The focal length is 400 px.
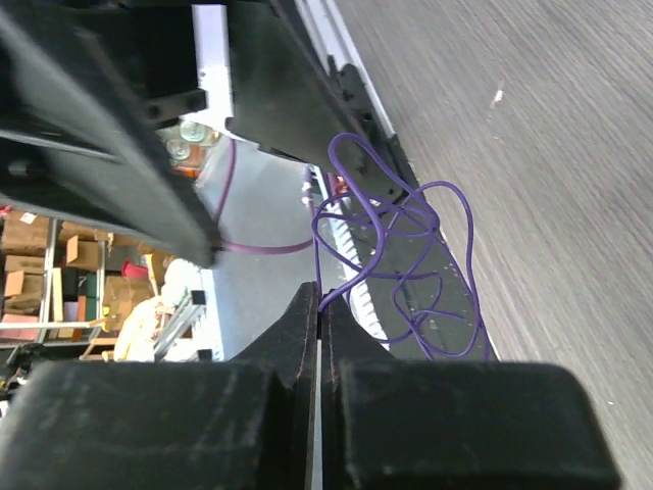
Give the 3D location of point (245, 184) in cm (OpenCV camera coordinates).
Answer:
(-14.0, -10.2, 67.6)

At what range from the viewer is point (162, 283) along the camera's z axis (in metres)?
2.821

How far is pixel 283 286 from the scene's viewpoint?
0.551m

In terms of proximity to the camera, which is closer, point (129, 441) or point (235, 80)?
point (129, 441)

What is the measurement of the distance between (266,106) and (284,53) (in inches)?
0.95

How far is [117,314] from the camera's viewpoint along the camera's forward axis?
2440 millimetres

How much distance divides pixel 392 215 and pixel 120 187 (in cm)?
31.4

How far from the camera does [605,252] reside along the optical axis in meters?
0.255

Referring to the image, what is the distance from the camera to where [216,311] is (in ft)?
2.349

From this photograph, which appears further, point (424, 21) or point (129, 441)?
point (424, 21)

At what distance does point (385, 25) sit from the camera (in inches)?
17.49

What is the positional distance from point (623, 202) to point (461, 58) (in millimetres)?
191

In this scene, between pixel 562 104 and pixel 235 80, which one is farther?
pixel 562 104

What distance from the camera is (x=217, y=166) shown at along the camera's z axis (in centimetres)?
77.9

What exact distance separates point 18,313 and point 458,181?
364.1cm

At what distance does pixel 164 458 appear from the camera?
0.030 m

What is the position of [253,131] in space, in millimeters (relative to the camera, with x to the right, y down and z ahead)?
(-33, -51, 178)

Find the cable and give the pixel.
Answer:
[408,255]
